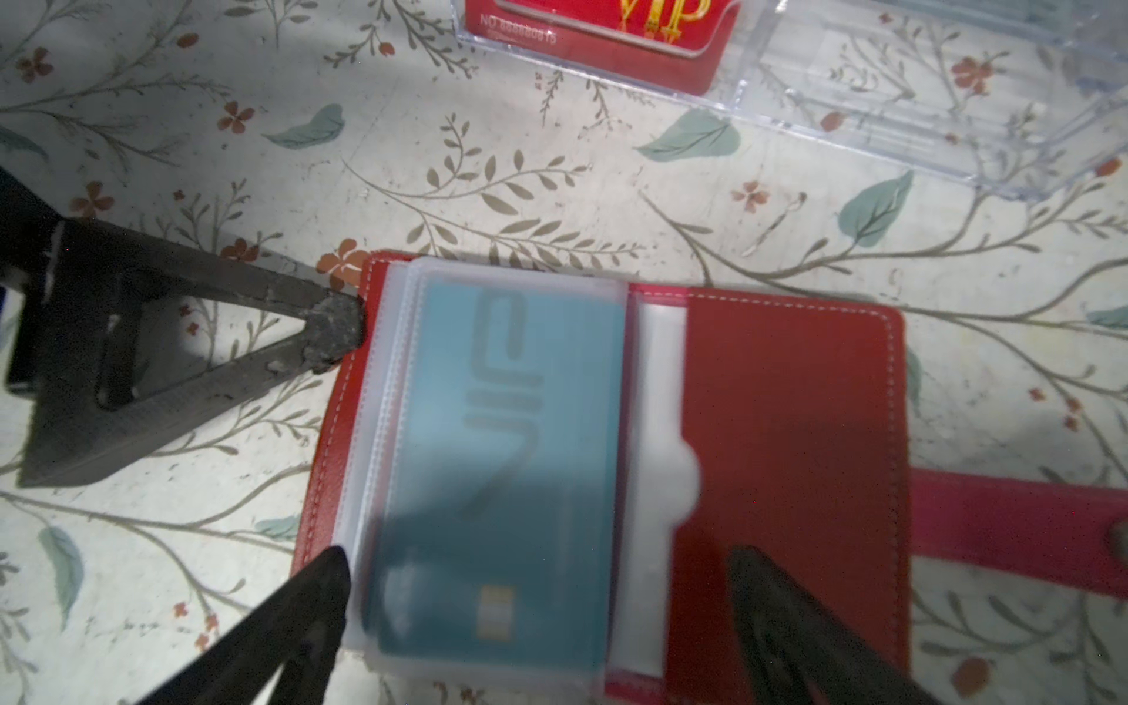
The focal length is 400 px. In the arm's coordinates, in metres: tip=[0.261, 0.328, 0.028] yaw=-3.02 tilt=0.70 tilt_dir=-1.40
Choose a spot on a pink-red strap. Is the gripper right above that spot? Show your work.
Pink-red strap: at (1006, 524)
Spot straight below the gripper: (539, 567)
Gap right in the image: about 0.126 m
Gap up in the image: about 0.007 m
Image right, in the arm's axes = (cos(yaw), sin(yaw)) = (cos(-3.02), sin(-3.02)) = (-0.993, -0.121)
Image up, in the arm's axes = (-sin(yaw), cos(yaw)) = (0.121, -0.993)
Move = gap right * image right + gap up * image up = 0.126 * (-0.993, -0.121) + 0.007 * (0.121, -0.993) = (-0.124, -0.022) m
New position = tip + move = (0.261, 0.328) + (-0.124, -0.022) = (0.137, 0.306) m
Length of the move = sqrt((-0.124)^2 + (-0.022)^2) = 0.126 m
Lined up (within 0.02 m)? 0.126 >= 0.02, so no
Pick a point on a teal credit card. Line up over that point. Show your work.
Teal credit card: at (507, 457)
Spot straight below the gripper: (539, 567)
Gap right in the image: about -0.008 m
Gap up in the image: about 0.025 m
Image right, in the arm's axes = (cos(yaw), sin(yaw)) = (cos(-3.02), sin(-3.02)) = (-0.993, -0.121)
Image up, in the arm's axes = (-sin(yaw), cos(yaw)) = (0.121, -0.993)
Move = gap right * image right + gap up * image up = -0.008 * (-0.993, -0.121) + 0.025 * (0.121, -0.993) = (0.011, -0.024) m
New position = tip + move = (0.261, 0.328) + (0.011, -0.024) = (0.272, 0.304) m
Length of the move = sqrt(0.011^2 + (-0.024)^2) = 0.026 m
Lined up to begin with (within 0.02 m)? 0.026 >= 0.02, so no
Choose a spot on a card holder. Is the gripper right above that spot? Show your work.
Card holder: at (794, 427)
Spot straight below the gripper: (539, 567)
Gap right in the image: about 0.069 m
Gap up in the image: about 0.031 m
Image right, in the arm's axes = (cos(yaw), sin(yaw)) = (cos(-3.02), sin(-3.02)) = (-0.993, -0.121)
Image up, in the arm's axes = (-sin(yaw), cos(yaw)) = (0.121, -0.993)
Move = gap right * image right + gap up * image up = 0.069 * (-0.993, -0.121) + 0.031 * (0.121, -0.993) = (-0.065, -0.039) m
New position = tip + move = (0.261, 0.328) + (-0.065, -0.039) = (0.196, 0.289) m
Length of the move = sqrt((-0.065)^2 + (-0.039)^2) = 0.076 m
Lined up (within 0.02 m)? 0.076 >= 0.02, so no
